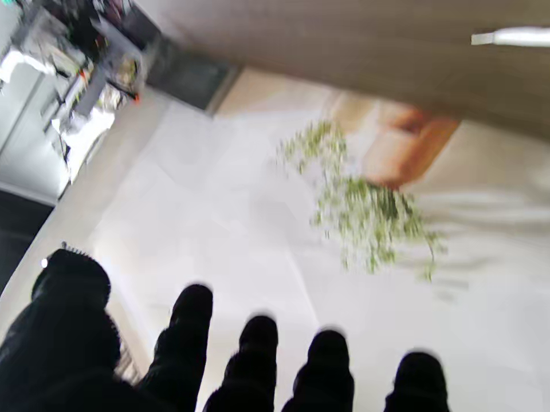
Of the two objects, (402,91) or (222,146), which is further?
(222,146)

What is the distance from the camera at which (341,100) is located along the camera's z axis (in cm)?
48.9

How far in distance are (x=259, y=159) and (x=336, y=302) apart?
0.263 meters

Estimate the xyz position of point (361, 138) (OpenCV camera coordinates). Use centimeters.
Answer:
(11.5, -9.2, 45.0)

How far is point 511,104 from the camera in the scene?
33.5cm

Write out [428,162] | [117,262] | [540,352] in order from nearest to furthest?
[540,352] < [428,162] < [117,262]

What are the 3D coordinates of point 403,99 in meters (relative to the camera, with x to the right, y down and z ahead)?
(0.160, -0.133, 0.424)

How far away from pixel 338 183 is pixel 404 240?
117 mm

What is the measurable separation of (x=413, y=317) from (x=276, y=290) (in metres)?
0.167

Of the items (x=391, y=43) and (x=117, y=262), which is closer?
(x=391, y=43)

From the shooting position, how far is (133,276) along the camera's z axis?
0.547 metres

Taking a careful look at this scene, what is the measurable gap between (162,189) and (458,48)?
19.76 inches

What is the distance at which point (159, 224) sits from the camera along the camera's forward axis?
1.893 feet

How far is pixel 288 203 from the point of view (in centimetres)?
47.1

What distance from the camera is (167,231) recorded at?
1.844 feet

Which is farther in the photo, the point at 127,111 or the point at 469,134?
the point at 127,111

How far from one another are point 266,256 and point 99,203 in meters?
0.435

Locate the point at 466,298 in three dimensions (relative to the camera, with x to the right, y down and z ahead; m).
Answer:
(0.185, 0.091, 0.323)

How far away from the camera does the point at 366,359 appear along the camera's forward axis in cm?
34.3

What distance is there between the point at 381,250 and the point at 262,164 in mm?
237

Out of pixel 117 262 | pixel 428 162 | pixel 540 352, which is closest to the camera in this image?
pixel 540 352

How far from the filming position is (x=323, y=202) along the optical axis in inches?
17.43

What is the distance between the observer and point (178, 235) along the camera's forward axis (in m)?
0.547
